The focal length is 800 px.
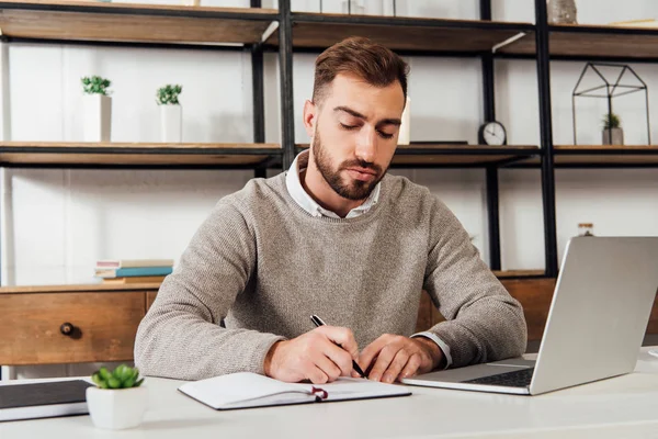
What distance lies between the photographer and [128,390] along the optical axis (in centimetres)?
88

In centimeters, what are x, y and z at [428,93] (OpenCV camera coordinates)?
(38, -48, 307)

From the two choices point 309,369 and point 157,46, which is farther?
point 157,46

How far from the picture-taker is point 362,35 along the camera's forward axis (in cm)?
282

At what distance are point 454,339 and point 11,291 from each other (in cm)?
151

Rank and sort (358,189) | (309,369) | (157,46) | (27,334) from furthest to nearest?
(157,46), (27,334), (358,189), (309,369)

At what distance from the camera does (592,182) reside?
3219mm

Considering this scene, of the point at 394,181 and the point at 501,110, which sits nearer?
the point at 394,181

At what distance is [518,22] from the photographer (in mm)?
2895

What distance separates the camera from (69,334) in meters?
2.40

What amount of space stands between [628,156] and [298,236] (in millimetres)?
1753

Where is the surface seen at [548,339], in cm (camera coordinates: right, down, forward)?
(28, 15, 102)

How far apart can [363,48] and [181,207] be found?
54.2 inches

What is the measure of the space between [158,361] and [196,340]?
0.08 m

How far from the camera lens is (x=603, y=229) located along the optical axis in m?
3.22

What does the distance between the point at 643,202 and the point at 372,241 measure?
6.40 ft

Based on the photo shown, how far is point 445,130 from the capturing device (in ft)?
10.1

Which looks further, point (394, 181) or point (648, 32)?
point (648, 32)

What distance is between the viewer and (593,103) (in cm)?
321

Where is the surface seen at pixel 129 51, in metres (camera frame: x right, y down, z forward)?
(-0.70, -0.59, 2.82)

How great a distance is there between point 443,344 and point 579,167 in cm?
203

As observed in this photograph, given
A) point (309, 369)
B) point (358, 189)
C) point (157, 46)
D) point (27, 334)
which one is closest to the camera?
point (309, 369)

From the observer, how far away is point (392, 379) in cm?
120
